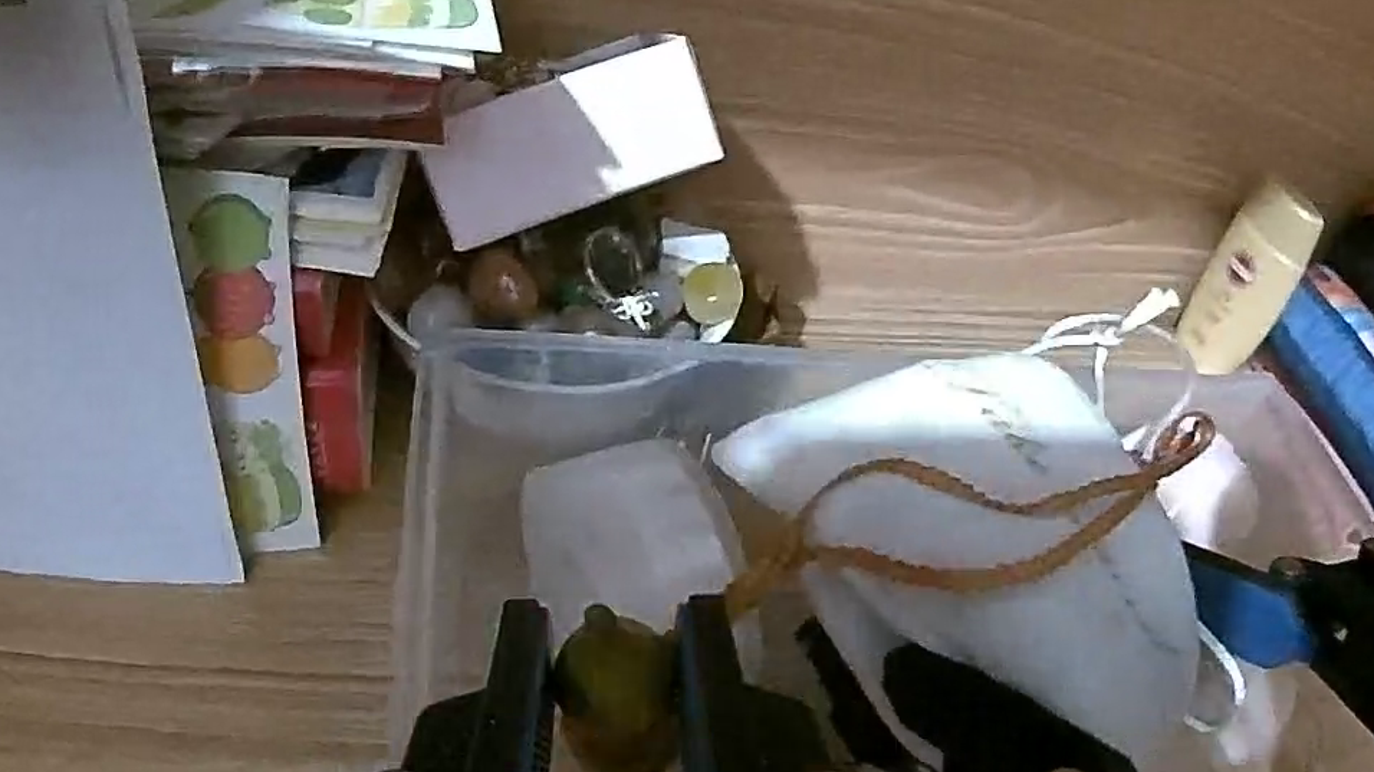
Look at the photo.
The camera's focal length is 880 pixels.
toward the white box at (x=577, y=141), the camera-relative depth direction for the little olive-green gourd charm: farther
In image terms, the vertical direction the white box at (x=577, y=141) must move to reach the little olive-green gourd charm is down.
